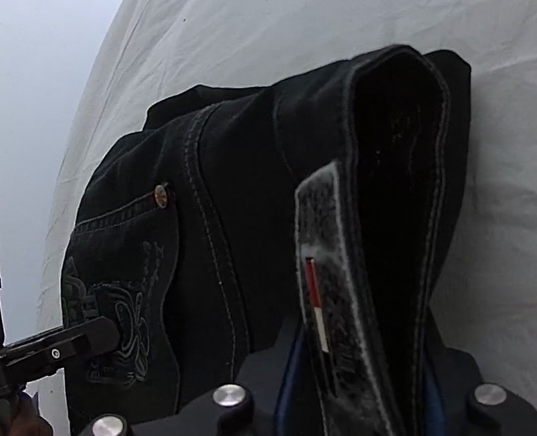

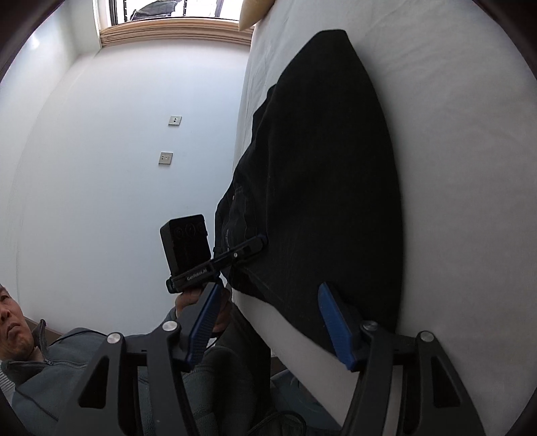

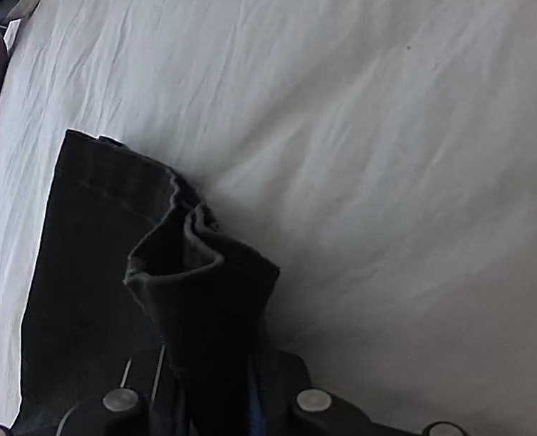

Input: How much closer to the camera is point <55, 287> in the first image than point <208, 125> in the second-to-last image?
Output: 93.0 cm
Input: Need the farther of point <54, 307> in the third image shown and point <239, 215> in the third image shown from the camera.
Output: point <54, 307> in the third image shown
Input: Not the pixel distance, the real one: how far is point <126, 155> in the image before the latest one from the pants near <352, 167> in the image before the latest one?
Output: about 155.1 cm
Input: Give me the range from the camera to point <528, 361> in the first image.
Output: about 9.3 cm
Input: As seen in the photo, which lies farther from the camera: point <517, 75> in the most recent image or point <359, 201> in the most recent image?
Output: point <359, 201> in the most recent image
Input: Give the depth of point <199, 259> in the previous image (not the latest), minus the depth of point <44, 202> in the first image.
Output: -83.4 cm
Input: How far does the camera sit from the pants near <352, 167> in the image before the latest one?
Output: about 9.6 cm
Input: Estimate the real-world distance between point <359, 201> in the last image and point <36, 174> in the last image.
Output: about 35.2 cm
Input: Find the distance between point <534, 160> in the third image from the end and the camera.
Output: about 10.7 cm
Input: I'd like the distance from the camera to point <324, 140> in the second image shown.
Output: about 11.3 cm
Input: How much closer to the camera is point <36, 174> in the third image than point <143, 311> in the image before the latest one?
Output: 70.8 cm
